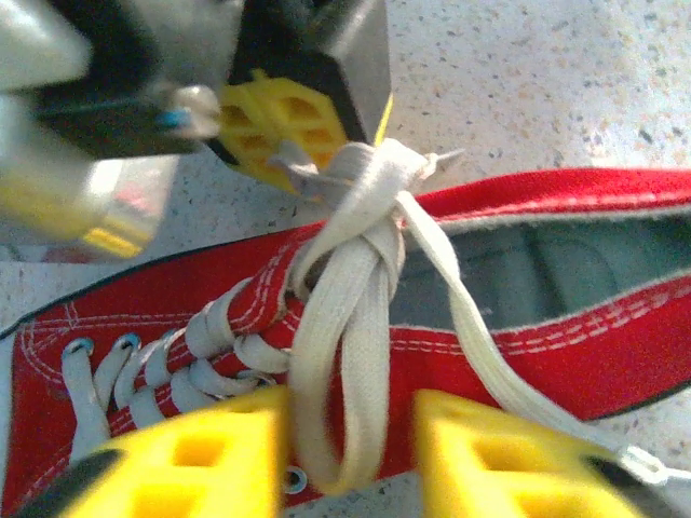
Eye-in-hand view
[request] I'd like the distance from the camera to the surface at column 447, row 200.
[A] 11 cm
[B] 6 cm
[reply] A
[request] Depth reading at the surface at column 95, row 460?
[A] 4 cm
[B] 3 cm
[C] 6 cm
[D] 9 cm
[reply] C
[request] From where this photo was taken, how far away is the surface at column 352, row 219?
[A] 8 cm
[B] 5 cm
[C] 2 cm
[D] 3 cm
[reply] A
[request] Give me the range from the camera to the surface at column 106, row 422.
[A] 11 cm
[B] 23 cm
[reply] A
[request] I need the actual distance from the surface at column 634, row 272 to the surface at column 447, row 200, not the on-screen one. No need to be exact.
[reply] 5 cm
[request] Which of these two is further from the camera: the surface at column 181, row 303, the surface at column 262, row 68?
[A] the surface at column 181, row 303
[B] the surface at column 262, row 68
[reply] A
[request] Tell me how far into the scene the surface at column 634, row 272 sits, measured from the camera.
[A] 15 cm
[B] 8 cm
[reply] B
